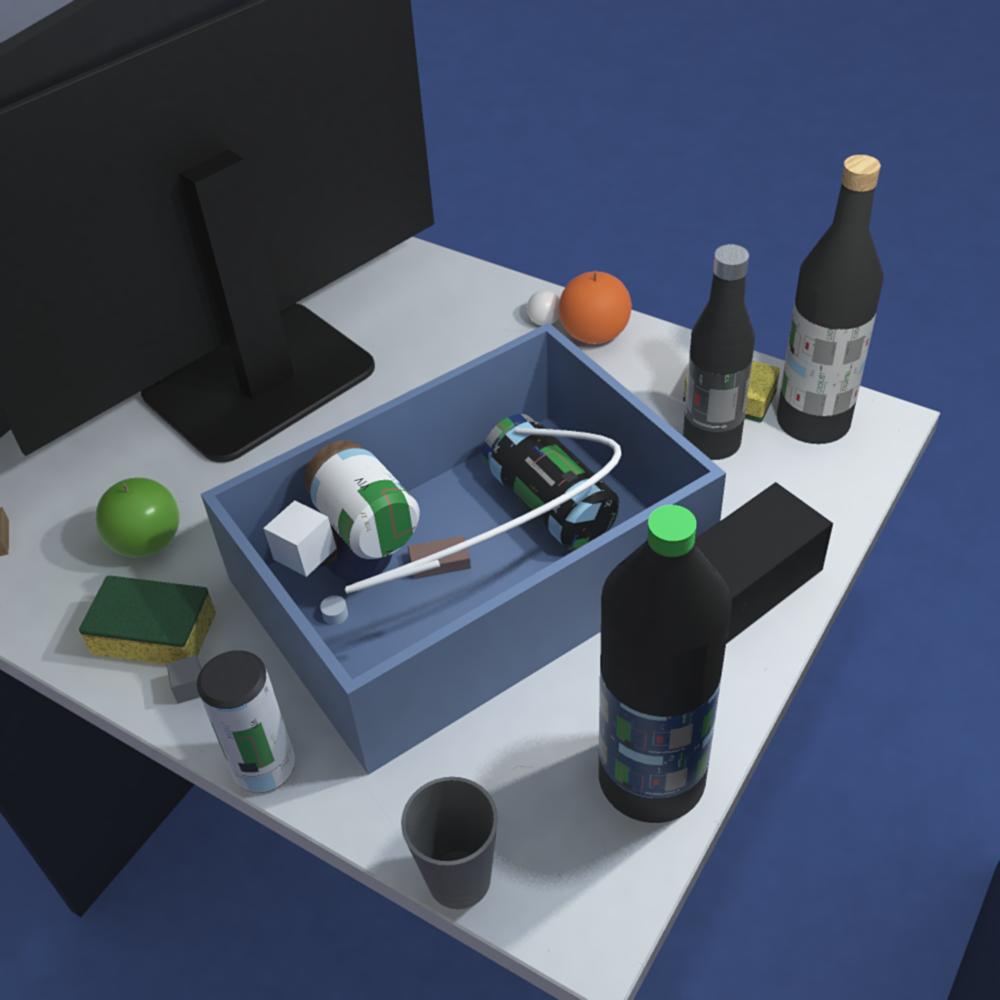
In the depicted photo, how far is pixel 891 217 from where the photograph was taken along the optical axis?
2.831 metres

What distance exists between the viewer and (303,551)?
1038mm

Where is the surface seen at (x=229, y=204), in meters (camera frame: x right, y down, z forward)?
(-0.257, -0.280, 1.163)

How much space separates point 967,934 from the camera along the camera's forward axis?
169.8 cm

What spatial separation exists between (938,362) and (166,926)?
5.871 ft

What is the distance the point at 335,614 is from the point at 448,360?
37.5cm

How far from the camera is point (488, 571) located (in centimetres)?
115.3

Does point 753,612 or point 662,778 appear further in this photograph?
point 753,612

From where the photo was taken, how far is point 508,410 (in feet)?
4.082

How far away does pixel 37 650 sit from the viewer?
1.121 m

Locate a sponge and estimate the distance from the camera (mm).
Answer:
(147, 620), 1090 mm

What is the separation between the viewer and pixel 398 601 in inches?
44.67

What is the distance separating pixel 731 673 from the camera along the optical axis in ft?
3.498

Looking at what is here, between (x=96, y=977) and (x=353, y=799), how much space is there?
94.5cm

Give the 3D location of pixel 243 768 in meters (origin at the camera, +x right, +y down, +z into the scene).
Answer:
(-0.205, 0.214, 0.978)

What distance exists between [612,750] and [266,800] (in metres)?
0.293

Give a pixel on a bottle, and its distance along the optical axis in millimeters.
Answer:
(660,671), 820 millimeters

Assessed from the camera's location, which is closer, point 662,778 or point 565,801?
point 662,778

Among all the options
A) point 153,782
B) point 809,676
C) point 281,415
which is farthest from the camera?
point 809,676
